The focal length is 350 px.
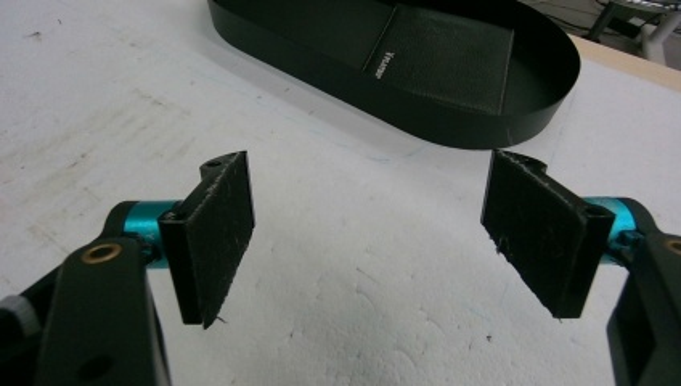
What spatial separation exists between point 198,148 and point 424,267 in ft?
0.475

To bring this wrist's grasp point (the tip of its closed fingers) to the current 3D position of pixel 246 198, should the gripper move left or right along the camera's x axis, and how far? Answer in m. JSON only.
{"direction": "left", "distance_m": 0.039}

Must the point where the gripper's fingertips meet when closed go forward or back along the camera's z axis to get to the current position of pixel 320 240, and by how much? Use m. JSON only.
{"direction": "forward", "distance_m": 0.064}

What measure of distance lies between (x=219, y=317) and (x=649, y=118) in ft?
1.012

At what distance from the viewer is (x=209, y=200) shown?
0.274 feet

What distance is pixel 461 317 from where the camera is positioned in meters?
0.157

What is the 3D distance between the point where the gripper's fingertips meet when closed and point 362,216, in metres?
0.074

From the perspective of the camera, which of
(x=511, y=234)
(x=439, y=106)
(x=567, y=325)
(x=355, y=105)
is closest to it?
(x=511, y=234)

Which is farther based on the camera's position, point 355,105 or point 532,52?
point 532,52

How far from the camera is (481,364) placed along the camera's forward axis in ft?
0.480

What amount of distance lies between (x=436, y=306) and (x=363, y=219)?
5.5cm

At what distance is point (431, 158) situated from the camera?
0.212 metres

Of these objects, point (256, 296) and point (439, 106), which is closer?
point (256, 296)

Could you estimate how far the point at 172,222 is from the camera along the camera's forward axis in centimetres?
7.2

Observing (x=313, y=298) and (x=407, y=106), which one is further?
(x=407, y=106)

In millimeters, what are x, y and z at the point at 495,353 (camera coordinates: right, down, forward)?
(67, 69, 149)

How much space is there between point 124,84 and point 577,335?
0.301 meters

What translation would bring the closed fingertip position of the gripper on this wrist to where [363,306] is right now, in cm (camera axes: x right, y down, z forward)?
(0.2, 4.5, 4.6)

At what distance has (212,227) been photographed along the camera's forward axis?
0.084 m

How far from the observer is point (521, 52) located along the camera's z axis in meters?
0.278

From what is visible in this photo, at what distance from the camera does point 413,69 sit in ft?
0.781

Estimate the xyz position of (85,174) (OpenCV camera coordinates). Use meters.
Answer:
(-0.141, -0.010, 0.192)

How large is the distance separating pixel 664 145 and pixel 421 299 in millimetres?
207

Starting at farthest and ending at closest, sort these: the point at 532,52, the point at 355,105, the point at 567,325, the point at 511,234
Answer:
the point at 532,52
the point at 355,105
the point at 567,325
the point at 511,234

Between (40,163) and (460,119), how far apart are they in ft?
0.785

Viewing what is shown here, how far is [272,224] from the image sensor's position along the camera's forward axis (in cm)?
18.0

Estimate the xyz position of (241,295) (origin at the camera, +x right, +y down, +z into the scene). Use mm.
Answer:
(-45, 47, 158)
